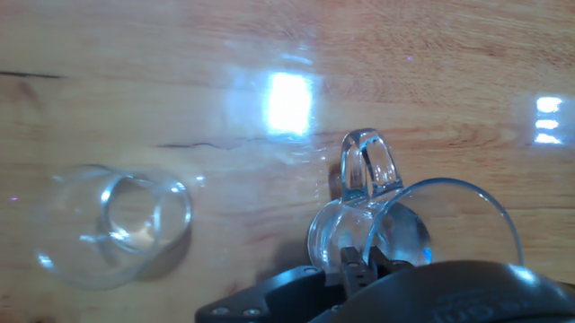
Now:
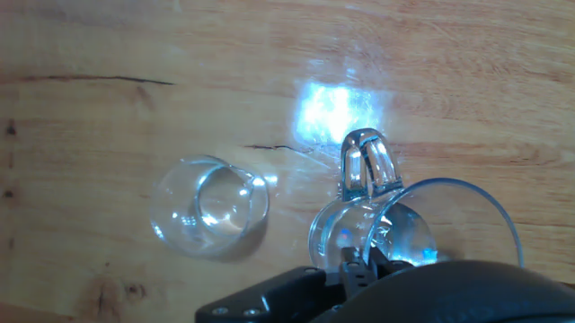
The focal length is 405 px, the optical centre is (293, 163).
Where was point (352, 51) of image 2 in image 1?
[273, 30]
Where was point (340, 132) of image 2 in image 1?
[268, 123]
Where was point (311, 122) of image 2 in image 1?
[234, 114]
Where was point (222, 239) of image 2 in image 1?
[138, 255]
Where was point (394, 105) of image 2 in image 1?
[324, 90]
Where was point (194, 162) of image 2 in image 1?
[98, 169]
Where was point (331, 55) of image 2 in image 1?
[250, 36]
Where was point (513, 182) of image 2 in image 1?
[453, 166]
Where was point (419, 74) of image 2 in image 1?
[348, 54]
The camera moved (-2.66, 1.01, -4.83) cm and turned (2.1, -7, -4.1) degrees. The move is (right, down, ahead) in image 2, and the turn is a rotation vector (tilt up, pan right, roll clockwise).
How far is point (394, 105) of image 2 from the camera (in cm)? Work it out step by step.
Same point in image 1: (324, 90)
Lens distortion: small
Without the rotation = (324, 90) rotated by (-2.1, 7, 4.1) degrees = (379, 108)
Disparity in x = 379 - 394 = -15 px
Pixels from centre = 379 - 293 = 86 px
Depth = (focal length × move right - pixels from centre × move ahead) / disparity = (405 × (-2.66) - 86 × (-4.83)) / (-15) = (-1077.3 - (-415.38)) / (-15) = -661.92 / (-15) = 44.1 cm
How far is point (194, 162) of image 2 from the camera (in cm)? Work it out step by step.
Same point in image 1: (98, 169)
Lens distortion: small
Without the rotation = (98, 169) rotated by (-2.1, 7, 4.1) degrees = (155, 172)
Disparity in x = 155 - 194 = -39 px
Pixels from centre = 155 - 293 = -138 px
Depth = (focal length × move right - pixels from centre × move ahead) / disparity = (405 × (-2.66) - (-138) × (-4.83)) / (-39) = (-1077.3 - 666.54) / (-39) = -1743.84 / (-39) = 44.7 cm
